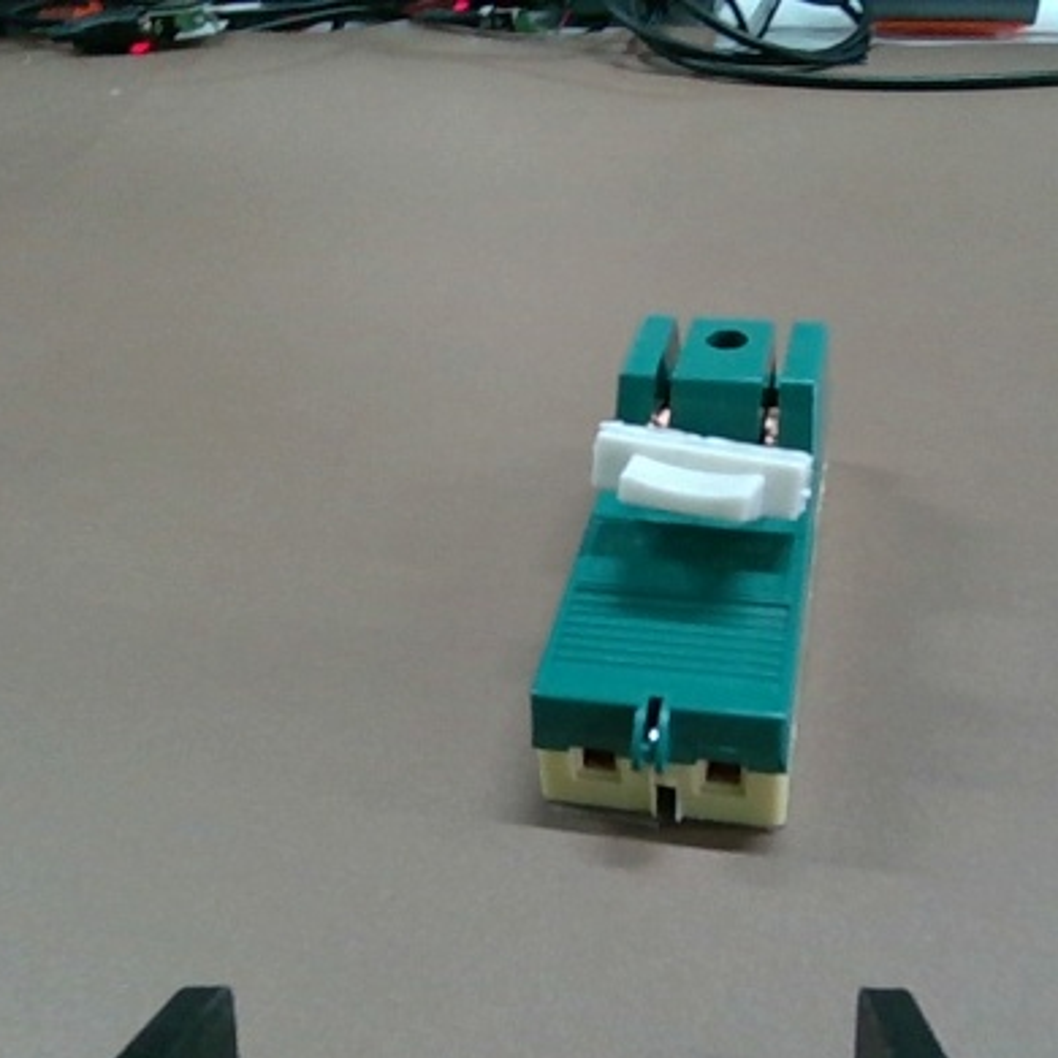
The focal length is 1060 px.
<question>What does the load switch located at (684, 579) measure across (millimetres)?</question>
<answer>43 mm</answer>
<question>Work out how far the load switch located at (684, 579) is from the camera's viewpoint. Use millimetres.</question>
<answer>191 mm</answer>
